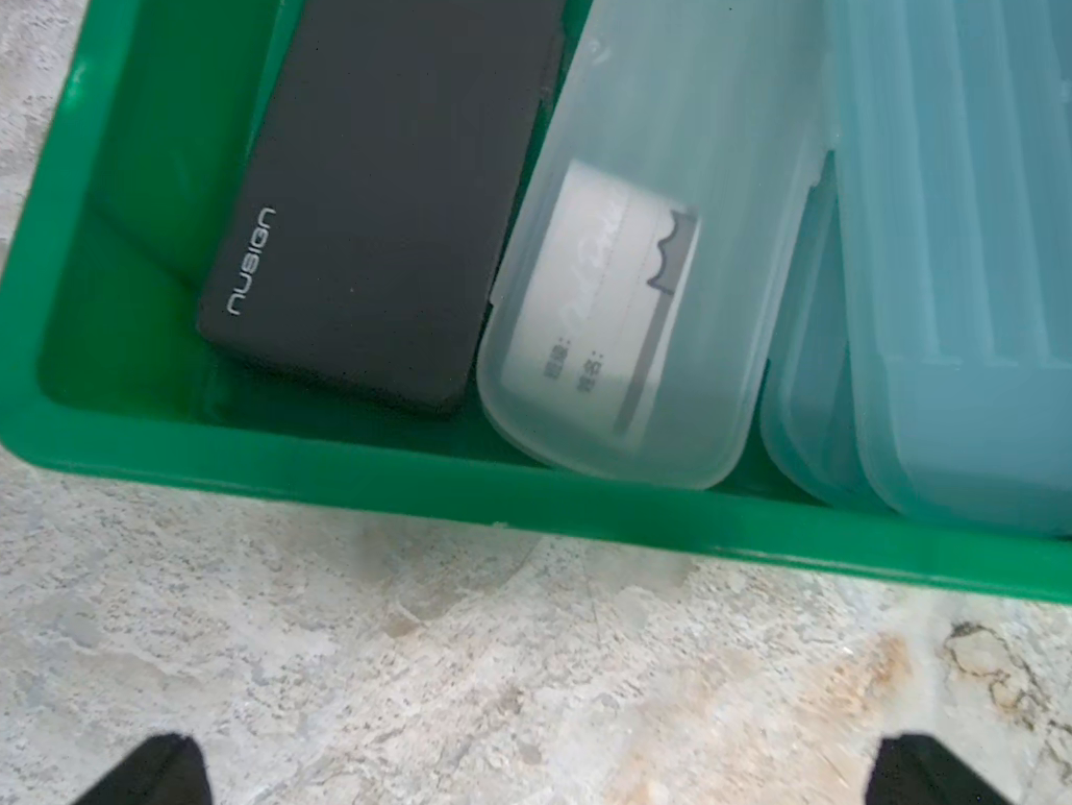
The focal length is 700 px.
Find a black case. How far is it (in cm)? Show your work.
Location: (346, 294)
Edge pixels: (298, 23), (548, 96)
Apparent size = √((548 − 298)² + (96 − 23)²) = 260 px
Real size ≈ 7.0 cm
Distance from the camera = focal length × real size / apparent size = 700 × 7.0 / 260 = 18.8 cm
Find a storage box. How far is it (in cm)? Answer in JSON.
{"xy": [103, 390], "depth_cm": 15.2}
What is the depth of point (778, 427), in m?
0.184
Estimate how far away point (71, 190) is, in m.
0.141
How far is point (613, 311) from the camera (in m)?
0.186
